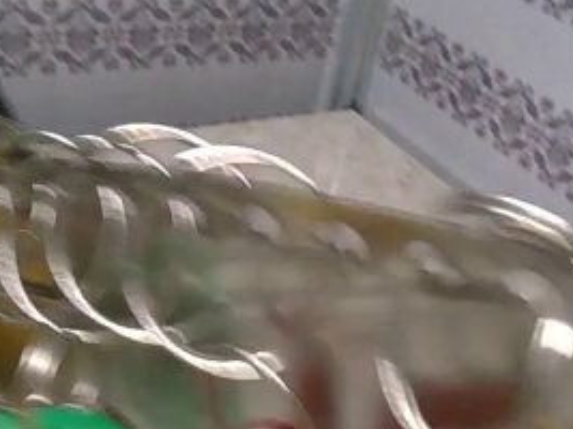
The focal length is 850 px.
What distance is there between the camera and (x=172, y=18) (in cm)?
80.7

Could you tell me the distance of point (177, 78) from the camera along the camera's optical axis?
0.846 meters

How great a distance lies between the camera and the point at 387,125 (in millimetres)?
914

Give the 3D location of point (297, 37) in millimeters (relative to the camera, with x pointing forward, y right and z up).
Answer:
(899, 11, 185)

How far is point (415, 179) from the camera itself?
80.0 cm

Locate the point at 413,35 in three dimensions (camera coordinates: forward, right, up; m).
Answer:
(0.876, 0.130, 0.182)

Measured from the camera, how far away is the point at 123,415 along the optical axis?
0.338 ft

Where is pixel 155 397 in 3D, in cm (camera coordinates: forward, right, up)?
(9.9, -1.6, -2.2)

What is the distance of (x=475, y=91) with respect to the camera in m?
0.815

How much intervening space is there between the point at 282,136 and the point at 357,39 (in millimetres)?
166

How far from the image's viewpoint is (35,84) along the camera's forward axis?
0.769 m

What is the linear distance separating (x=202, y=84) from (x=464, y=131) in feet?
0.873

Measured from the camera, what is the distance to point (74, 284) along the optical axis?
0.098m

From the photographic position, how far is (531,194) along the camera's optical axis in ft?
2.530
